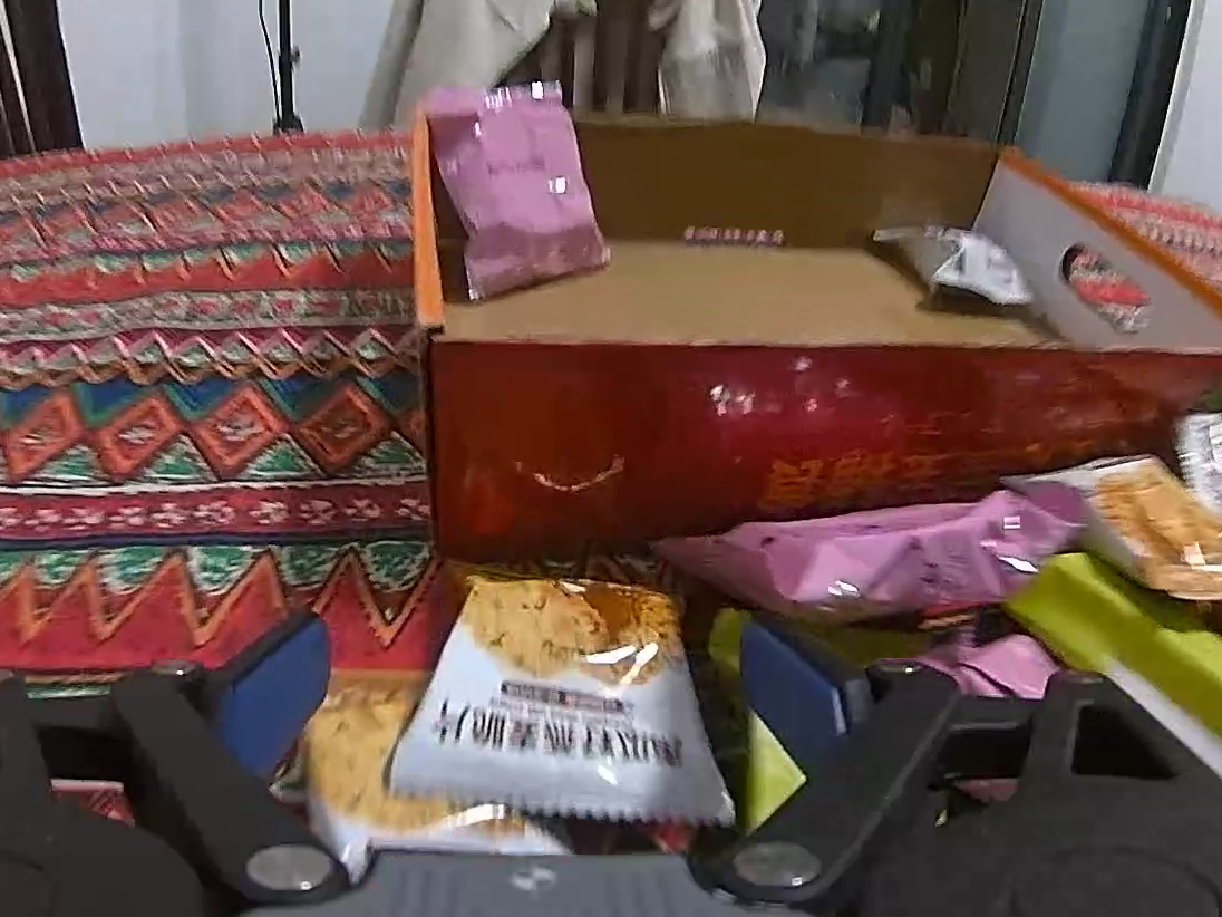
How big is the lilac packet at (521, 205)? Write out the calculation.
True size: about 8.5 cm
Endpoints: (491, 91), (541, 280)
Size in pixels = sqrt((541 - 491)^2 + (280 - 91)^2) = 196 px
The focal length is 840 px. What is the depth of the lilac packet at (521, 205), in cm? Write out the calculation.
Distance from the camera = focal length * true size / size in pixels = 840 * 8.5 / 196 = 36.4 cm
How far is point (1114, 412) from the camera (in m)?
0.22
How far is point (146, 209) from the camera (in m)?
0.42
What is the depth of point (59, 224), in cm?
40.7
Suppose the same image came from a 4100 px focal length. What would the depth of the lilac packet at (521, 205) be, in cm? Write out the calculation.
Distance from the camera = focal length * true size / size in pixels = 4100 * 8.5 / 196 = 177.8 cm
